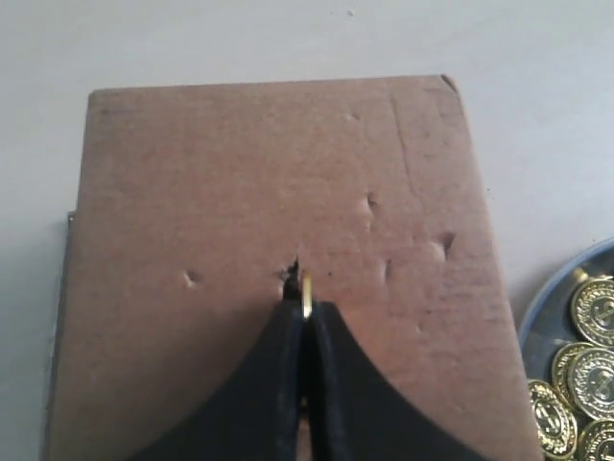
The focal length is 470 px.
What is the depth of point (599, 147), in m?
0.289
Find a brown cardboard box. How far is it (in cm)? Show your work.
Location: (193, 192)
Opposite edges: (68, 268), (497, 268)
Span in the image = 497 - 68 = 429 px
True span: about 13.4 cm
Distance = focal length * true span / span in the image = 470 * 13.4 / 429 = 14.7 cm
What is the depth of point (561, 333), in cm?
24.3
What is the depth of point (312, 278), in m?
0.148
